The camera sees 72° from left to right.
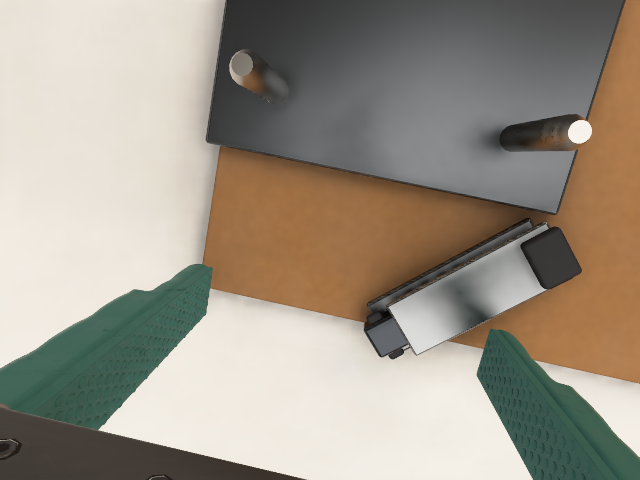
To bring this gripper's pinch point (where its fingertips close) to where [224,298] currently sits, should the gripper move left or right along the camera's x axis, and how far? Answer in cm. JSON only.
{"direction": "left", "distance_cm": 6.4}

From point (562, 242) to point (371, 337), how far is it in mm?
96

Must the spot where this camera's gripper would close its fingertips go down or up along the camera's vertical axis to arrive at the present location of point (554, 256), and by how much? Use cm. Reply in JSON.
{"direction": "up", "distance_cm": 3.0}

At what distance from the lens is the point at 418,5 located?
0.191m

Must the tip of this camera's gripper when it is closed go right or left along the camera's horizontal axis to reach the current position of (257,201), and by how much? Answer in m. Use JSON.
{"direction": "left", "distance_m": 0.043}

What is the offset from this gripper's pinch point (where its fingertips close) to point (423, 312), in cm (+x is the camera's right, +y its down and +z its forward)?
(3.8, -0.3, 0.4)

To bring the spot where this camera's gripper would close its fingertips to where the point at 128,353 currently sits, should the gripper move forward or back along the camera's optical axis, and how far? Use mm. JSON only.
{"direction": "back", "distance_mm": 76}

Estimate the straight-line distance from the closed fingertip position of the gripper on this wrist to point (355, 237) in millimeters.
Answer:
43

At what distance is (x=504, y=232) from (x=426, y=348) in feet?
0.220

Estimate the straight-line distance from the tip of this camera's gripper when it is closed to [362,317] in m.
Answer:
0.027

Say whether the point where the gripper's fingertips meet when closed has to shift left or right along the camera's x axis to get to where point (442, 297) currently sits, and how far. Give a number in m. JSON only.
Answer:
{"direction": "right", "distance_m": 0.046}

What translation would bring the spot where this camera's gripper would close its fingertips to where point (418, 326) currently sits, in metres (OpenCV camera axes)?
(0.036, 0.004, 0.005)

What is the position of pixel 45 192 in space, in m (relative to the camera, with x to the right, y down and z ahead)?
(-0.150, -0.026, 0.241)

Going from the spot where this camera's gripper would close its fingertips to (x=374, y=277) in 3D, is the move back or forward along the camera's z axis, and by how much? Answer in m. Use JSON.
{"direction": "forward", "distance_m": 0.020}

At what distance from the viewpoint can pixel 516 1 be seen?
0.617 ft

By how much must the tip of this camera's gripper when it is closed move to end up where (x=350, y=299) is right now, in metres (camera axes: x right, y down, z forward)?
(0.004, -0.007, 0.023)

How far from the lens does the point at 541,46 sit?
19.1 centimetres

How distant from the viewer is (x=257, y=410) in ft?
0.840

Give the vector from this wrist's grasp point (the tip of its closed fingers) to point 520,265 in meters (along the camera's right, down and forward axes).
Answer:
(0.080, -0.026, -0.004)

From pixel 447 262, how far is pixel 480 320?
0.102 feet
